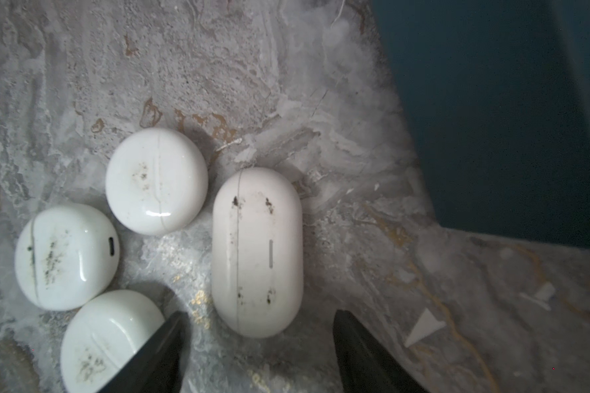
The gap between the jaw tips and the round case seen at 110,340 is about 6.8 centimetres.
